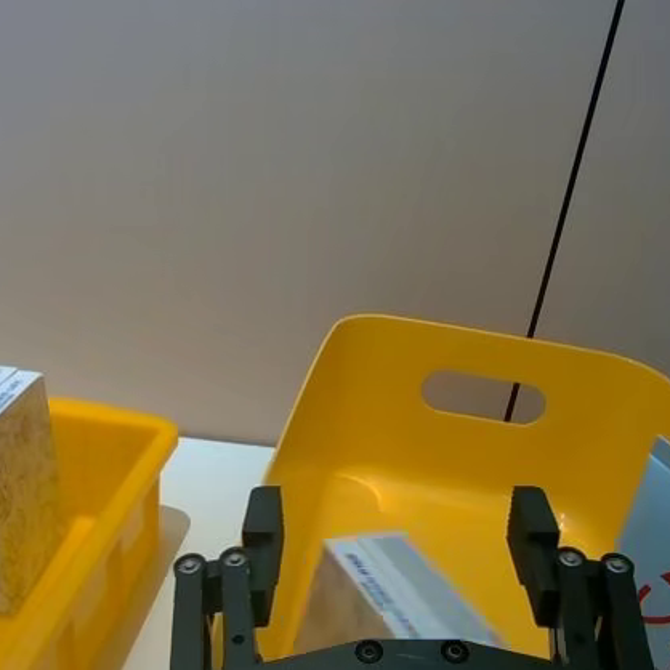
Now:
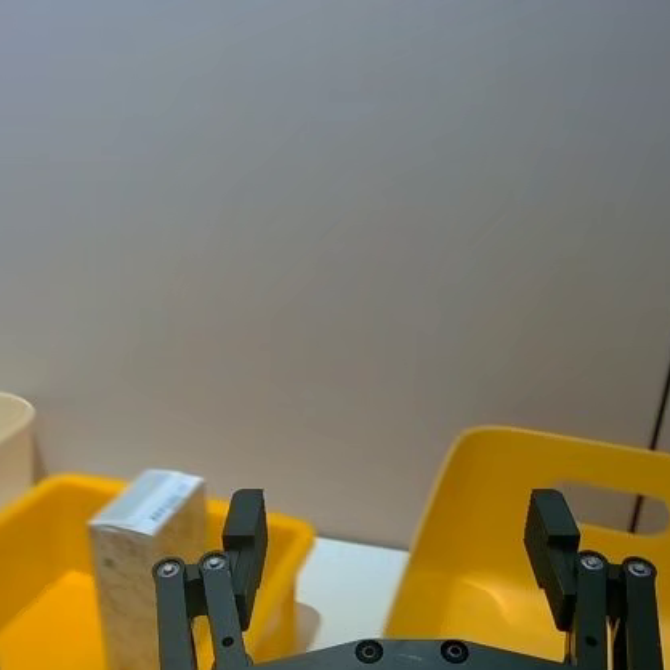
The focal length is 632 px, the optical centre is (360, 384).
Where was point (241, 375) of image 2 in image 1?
[88, 259]
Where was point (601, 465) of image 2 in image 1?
[480, 354]
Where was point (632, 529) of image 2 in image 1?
[507, 418]
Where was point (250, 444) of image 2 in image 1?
[105, 339]
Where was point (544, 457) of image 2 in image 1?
[423, 346]
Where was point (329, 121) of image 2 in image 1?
out of view
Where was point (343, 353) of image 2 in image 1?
[207, 234]
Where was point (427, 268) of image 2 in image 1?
[299, 136]
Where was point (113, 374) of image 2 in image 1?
out of view
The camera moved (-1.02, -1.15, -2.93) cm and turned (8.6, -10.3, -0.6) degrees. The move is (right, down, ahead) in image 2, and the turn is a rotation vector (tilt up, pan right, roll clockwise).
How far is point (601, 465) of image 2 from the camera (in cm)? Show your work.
Match in image 1: (480, 354)
Lens distortion: small
Without the rotation = (480, 354) rotated by (-8.6, 10.3, 0.6) degrees = (604, 452)
Parallax in y = 452 - 465 = -13 px
Pixels from centre = 452 - 384 = 68 px
Depth = (focal length × move down - pixels from centre × move ahead) / parallax = (632 × (-1.15) - 68 × (-2.93)) / (-13) = (-726.8 - (-199.24)) / (-13) = -527.56 / (-13) = 40.6 cm
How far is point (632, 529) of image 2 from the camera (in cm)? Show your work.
Match in image 1: (507, 418)
Lens distortion: small
Without the rotation = (507, 418) rotated by (-8.6, 10.3, 0.6) degrees = (637, 522)
Parallax in y = 522 - 529 = -7 px, too small to triangulate
Estimated depth ≈ 44.0 cm
